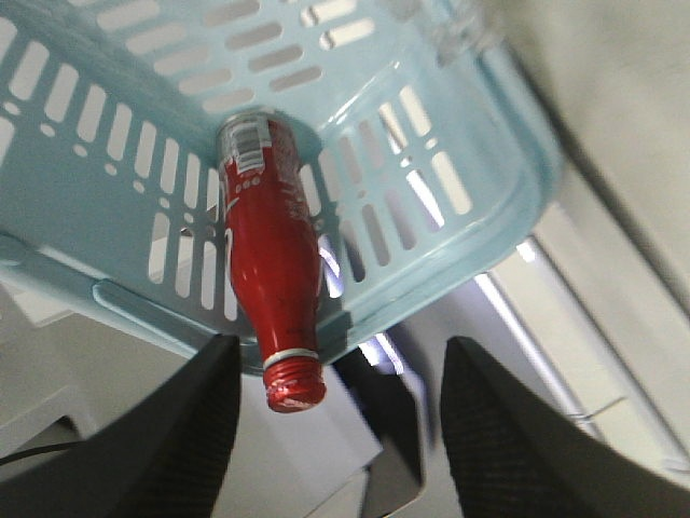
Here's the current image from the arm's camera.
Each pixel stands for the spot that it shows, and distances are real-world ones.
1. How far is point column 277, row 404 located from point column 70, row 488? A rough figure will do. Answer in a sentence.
Going straight from point column 277, row 404 to point column 70, row 488 covers 192 millimetres.
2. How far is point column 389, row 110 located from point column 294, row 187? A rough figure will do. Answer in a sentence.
Going straight from point column 389, row 110 to point column 294, row 187 covers 92 millimetres.
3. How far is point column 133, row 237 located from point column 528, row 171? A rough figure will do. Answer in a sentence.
Going straight from point column 133, row 237 to point column 528, row 171 covers 202 millimetres.
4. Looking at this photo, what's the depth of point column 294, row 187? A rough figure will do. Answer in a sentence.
The depth of point column 294, row 187 is 312 millimetres.
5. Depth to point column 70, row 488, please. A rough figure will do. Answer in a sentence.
Measured from the camera, point column 70, row 488 is 62 millimetres away.
